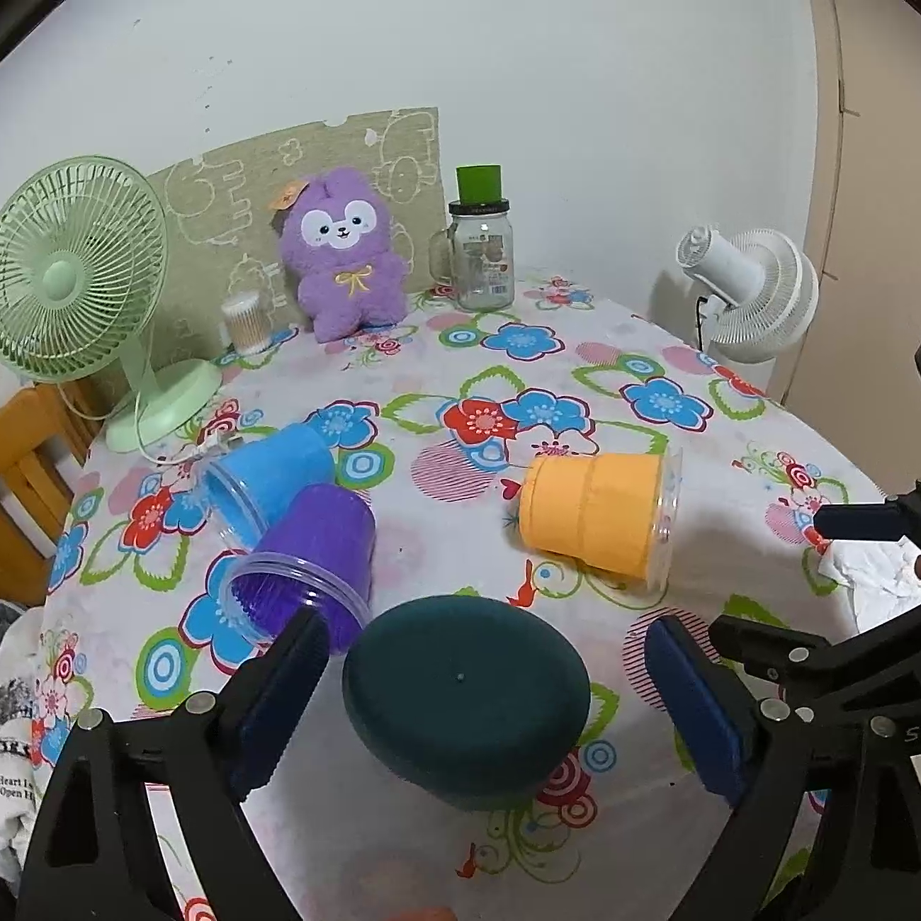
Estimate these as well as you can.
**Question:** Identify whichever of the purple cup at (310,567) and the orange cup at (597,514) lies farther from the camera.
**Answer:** The orange cup.

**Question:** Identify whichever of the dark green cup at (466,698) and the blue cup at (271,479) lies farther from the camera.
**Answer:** The blue cup.

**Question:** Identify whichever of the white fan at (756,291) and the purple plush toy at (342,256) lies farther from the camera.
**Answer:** The white fan.

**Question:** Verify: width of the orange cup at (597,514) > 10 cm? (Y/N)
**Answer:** N.

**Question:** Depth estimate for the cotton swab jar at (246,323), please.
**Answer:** 0.464 m.

